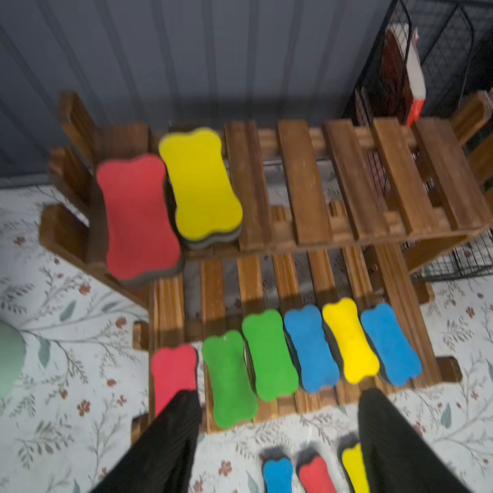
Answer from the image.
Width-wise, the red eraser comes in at 3.1 cm.
